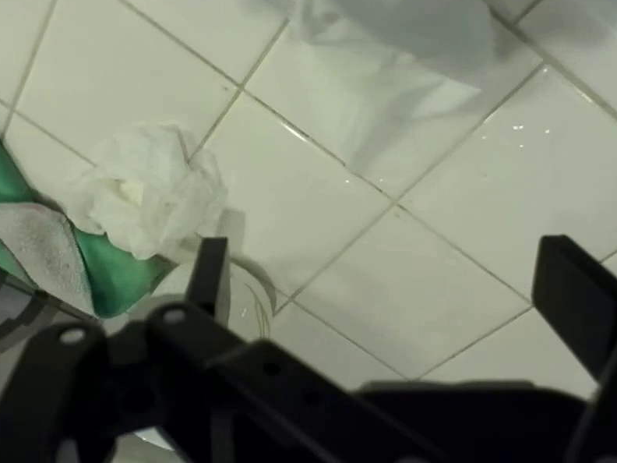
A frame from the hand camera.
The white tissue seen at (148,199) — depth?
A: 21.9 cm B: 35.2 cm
B: 35.2 cm
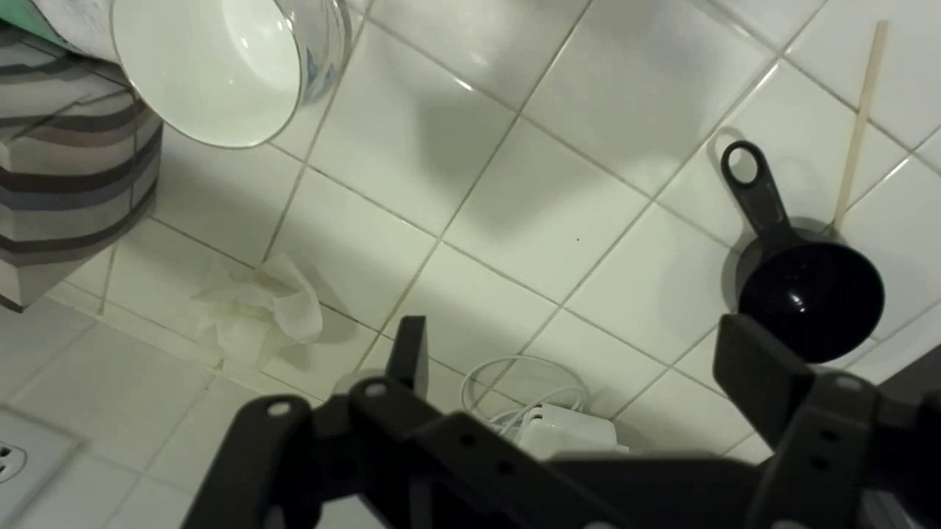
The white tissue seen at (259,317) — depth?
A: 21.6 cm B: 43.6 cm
B: 43.6 cm
